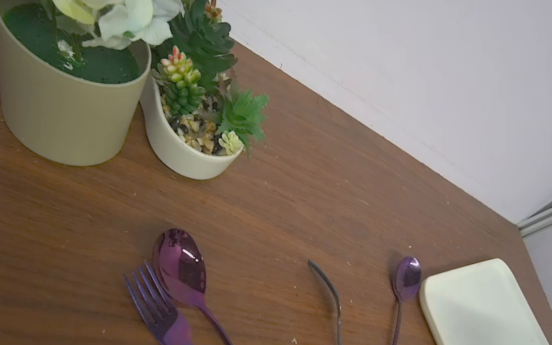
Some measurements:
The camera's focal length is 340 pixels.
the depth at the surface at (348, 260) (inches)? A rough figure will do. 15 inches
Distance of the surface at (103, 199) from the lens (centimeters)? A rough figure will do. 26 centimeters
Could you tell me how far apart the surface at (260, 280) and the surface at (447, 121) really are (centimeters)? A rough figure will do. 46 centimeters
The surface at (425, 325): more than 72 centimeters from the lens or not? no
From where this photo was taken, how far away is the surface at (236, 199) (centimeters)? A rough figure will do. 34 centimeters
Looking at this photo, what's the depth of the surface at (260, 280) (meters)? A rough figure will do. 0.30 meters
